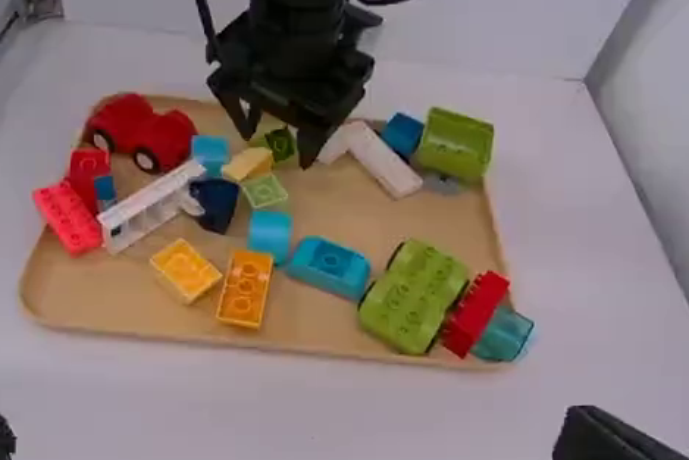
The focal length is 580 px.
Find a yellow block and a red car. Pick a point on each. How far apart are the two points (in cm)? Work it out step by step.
Yellow block: at (182, 268), depth ≈ 43.2 cm
Red car: at (127, 127), depth ≈ 51.5 cm
Offset in the image plane ≈ 13.7 cm
Depth offset = 51.5 - 43.2 = 8.3 cm
Total distance = √(offset in the image plane² + depth offset²) = √(13.7² + 8.3²) = 16.0 cm
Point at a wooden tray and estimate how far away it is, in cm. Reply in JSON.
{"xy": [103, 293], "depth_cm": 43.6}
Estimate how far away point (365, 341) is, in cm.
43.4
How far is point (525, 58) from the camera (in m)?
0.68
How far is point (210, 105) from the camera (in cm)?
58.3
